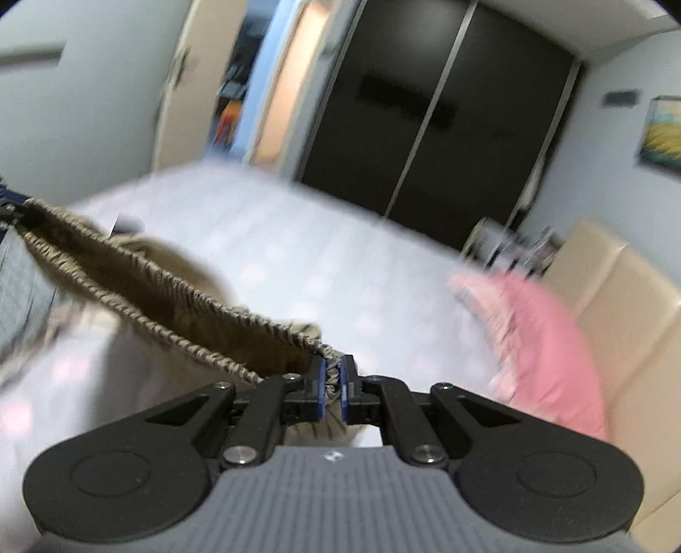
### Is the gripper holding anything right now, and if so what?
Yes, it's pinching the edge of a brownish fabric item.

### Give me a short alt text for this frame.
A gripper holds up a piece of brownish fabric over a bed in a bedroom.

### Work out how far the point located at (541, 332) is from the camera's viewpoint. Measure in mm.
776 mm

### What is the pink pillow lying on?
the bed

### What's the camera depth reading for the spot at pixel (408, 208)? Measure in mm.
2048 mm

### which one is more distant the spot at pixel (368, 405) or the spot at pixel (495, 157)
the spot at pixel (495, 157)

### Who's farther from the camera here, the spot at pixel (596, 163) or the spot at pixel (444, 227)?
the spot at pixel (444, 227)

